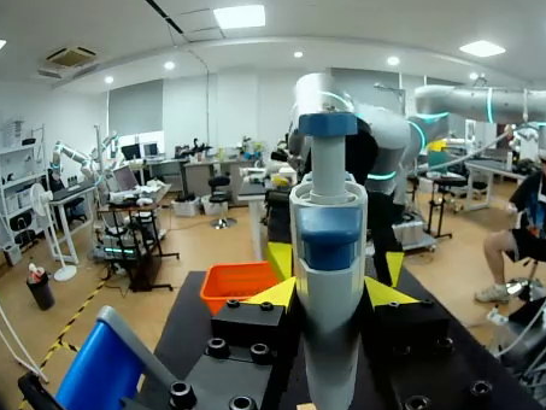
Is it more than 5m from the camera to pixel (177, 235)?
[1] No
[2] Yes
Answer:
1
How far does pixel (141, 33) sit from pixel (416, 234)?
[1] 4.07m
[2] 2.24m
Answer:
1
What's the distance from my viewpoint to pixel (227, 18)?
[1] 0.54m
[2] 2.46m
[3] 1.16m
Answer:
2
